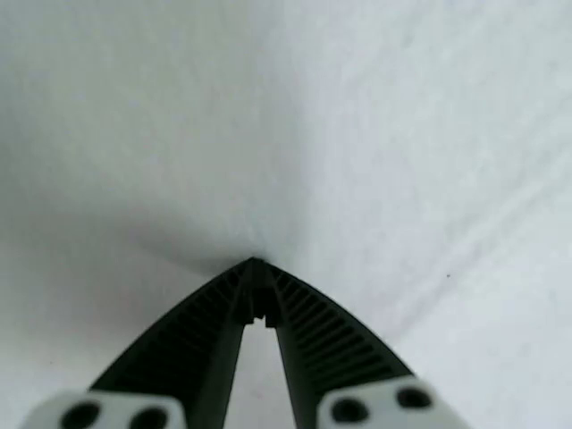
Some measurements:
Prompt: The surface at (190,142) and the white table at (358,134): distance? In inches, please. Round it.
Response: 2 inches.

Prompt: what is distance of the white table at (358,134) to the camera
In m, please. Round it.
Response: 0.13 meters.

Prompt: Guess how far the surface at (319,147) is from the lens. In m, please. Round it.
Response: 0.13 meters.

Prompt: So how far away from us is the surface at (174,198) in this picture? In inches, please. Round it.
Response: 5 inches.

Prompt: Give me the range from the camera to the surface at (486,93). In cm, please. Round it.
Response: 13 centimeters.

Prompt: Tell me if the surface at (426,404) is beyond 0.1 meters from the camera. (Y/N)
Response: N.

